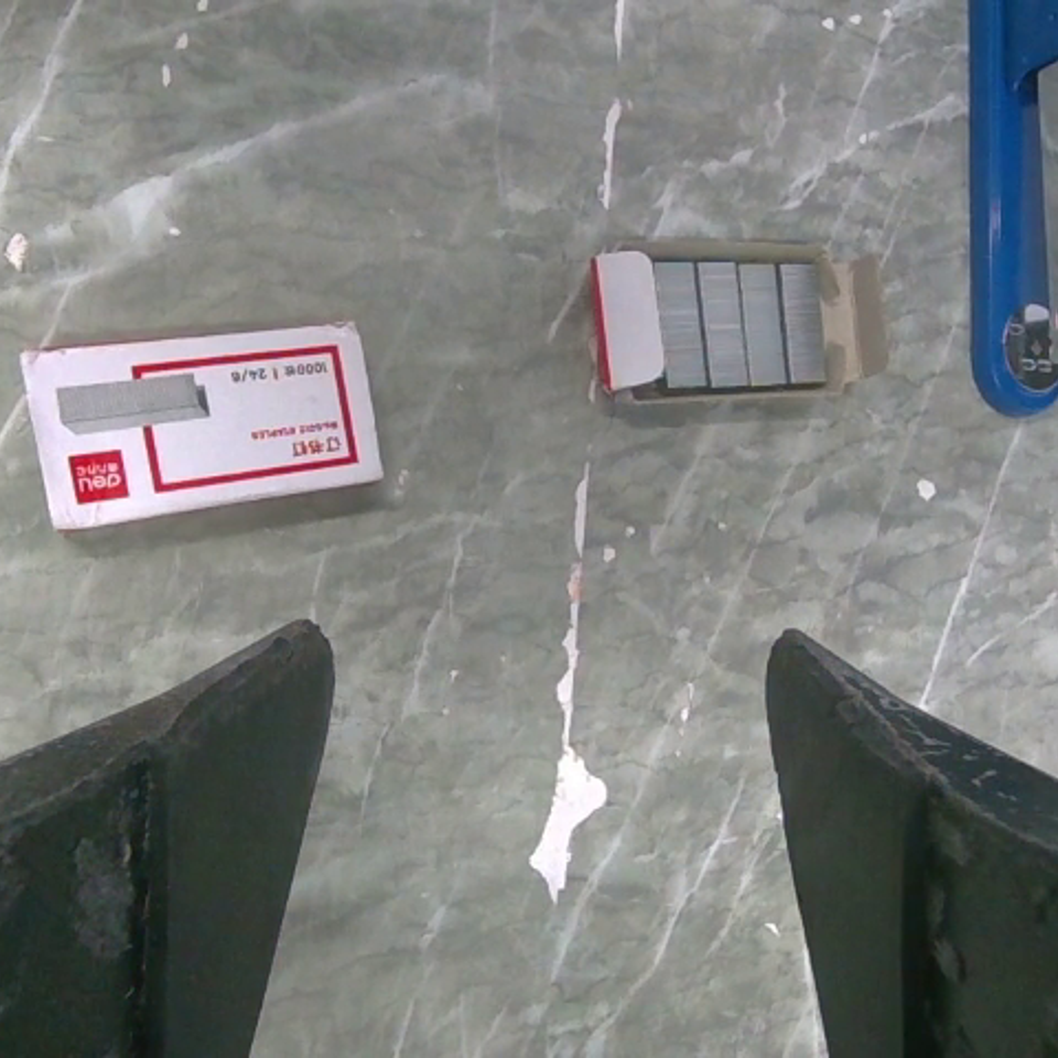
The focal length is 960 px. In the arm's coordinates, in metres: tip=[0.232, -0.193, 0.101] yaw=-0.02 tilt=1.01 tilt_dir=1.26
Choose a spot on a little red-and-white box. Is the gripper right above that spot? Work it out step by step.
Little red-and-white box: pixel (186, 424)
Where the gripper would land: (398, 625)
Gap right in the image ~ -0.051 m
Gap up in the image ~ 0.043 m
Image right, in the arm's axes = (cos(yaw), sin(yaw)) = (cos(-0.02), sin(-0.02)) = (1.000, -0.020)
Image up, in the arm's axes = (-sin(yaw), cos(yaw)) = (0.020, 1.000)
Move = gap right * image right + gap up * image up = -0.051 * (1.000, -0.020) + 0.043 * (0.020, 1.000) = (-0.050, 0.044) m
New position = tip + move = (0.232, -0.193) + (-0.050, 0.044) = (0.182, -0.149) m
Distance to move = sqrt((-0.050)**2 + 0.044**2) = 0.067 m
Lined up (within 0.02 m)? 0.067 >= 0.02, so no
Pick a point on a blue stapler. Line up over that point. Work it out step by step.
Blue stapler: pixel (1043, 243)
Where the gripper would land: (398, 625)
Gap right in the image ~ 0.197 m
Gap up in the image ~ 0.122 m
Image right, in the arm's axes = (cos(yaw), sin(yaw)) = (cos(-0.02), sin(-0.02)) = (1.000, -0.020)
Image up, in the arm's axes = (-sin(yaw), cos(yaw)) = (0.020, 1.000)
Move = gap right * image right + gap up * image up = 0.197 * (1.000, -0.020) + 0.122 * (0.020, 1.000) = (0.199, 0.118) m
New position = tip + move = (0.232, -0.193) + (0.199, 0.118) = (0.431, -0.075) m
Distance to move = sqrt(0.199**2 + 0.118**2) = 0.231 m
Lined up already (within 0.02 m)? 0.231 >= 0.02, so no
